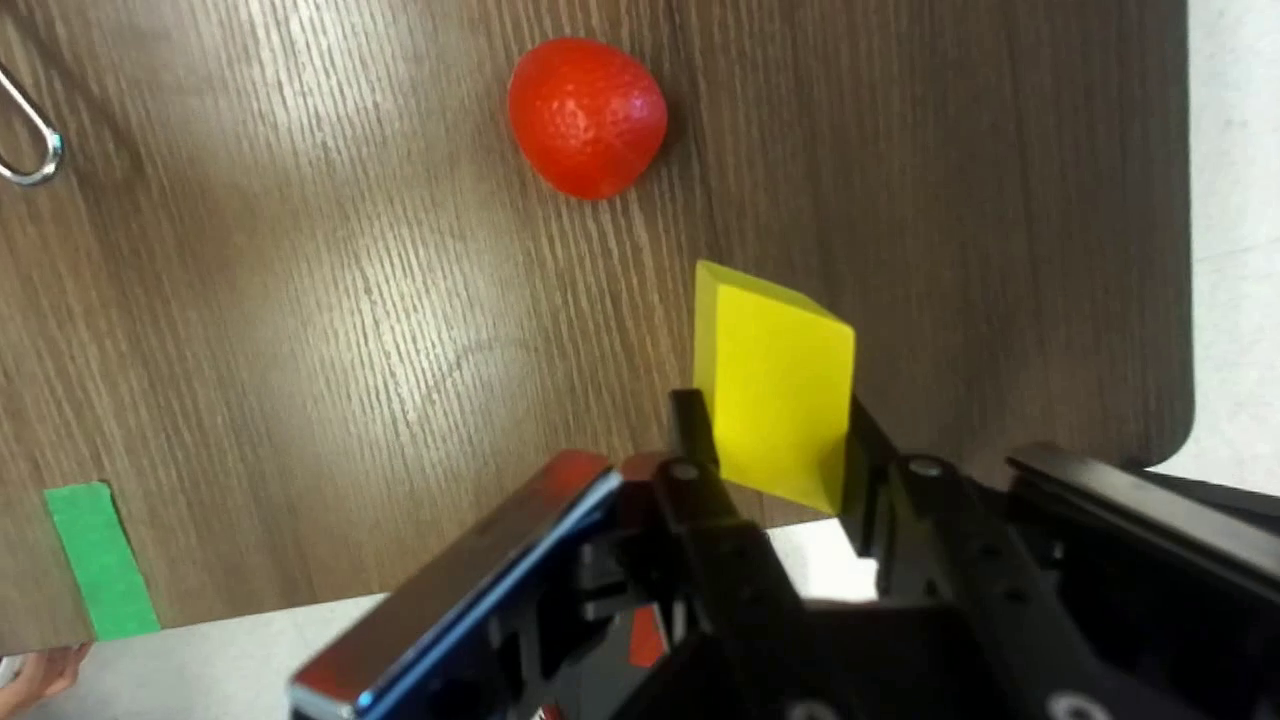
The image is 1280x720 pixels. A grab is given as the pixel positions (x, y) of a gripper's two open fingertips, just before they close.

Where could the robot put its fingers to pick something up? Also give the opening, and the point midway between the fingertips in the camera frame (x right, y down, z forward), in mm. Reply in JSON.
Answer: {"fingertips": [[513, 194], [674, 47]], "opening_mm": 64, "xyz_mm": [-15, -72, 220]}

